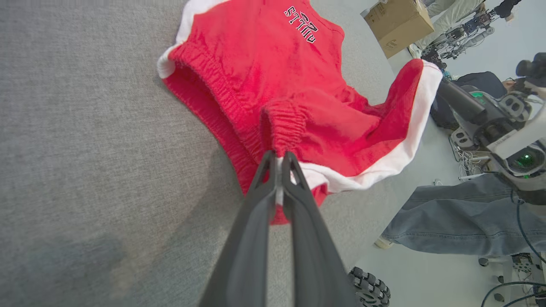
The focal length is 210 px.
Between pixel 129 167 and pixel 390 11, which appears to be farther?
pixel 390 11

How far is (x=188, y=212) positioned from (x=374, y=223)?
25.2 centimetres

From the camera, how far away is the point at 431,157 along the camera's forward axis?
5.427ft

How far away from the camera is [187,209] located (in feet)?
0.45

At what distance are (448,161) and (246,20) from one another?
2497mm

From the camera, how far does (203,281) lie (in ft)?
0.44

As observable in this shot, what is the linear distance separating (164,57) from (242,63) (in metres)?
0.06

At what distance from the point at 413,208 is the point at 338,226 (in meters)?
0.63

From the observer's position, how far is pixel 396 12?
0.96m

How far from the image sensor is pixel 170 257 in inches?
4.87

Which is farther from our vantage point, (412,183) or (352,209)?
(412,183)

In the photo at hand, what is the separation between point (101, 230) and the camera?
0.11 metres

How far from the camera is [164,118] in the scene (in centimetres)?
13.9

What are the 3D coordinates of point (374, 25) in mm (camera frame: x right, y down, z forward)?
(537, -637, 1050)

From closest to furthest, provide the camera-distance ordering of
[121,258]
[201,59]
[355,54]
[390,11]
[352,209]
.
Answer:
[121,258] → [201,59] → [352,209] → [355,54] → [390,11]

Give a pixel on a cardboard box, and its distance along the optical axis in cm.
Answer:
[398,23], 96.0 cm

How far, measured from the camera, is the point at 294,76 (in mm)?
198

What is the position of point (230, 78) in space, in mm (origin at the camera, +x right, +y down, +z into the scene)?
(-32, -54, 161)
